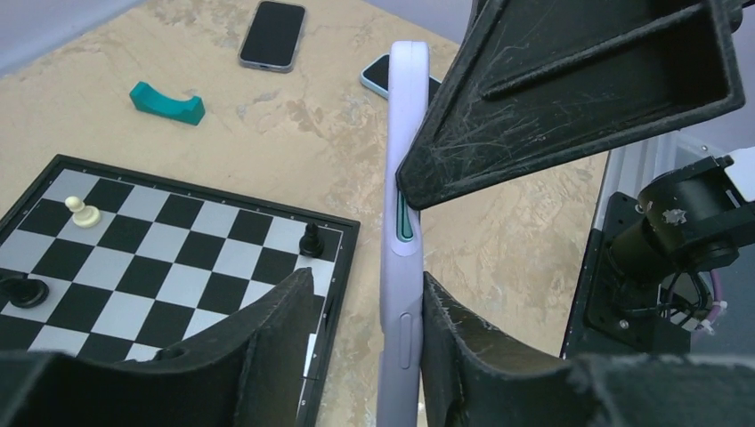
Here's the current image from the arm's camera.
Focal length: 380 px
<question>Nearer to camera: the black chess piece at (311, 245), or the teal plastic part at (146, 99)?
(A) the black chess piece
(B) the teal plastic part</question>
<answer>A</answer>
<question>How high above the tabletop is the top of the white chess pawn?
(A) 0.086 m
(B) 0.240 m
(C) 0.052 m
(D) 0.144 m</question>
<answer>C</answer>
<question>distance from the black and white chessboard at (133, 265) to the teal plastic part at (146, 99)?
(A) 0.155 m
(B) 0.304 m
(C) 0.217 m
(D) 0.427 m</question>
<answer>C</answer>
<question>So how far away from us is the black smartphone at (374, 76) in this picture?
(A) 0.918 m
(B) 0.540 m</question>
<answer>B</answer>
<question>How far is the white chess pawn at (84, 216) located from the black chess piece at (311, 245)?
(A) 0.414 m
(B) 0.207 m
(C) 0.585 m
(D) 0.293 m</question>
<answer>B</answer>
